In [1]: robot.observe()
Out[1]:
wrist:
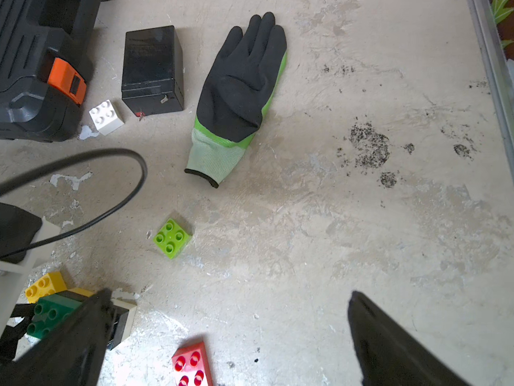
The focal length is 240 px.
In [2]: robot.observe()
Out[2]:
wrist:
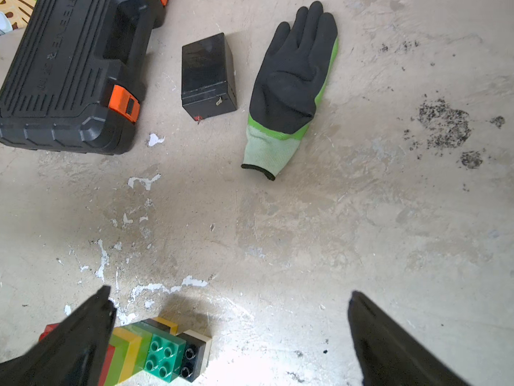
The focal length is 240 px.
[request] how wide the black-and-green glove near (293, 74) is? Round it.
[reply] 10 cm
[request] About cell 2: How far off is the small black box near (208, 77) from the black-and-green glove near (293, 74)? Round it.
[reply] 12 cm
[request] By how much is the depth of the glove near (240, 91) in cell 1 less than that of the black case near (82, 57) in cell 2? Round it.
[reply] 8 cm
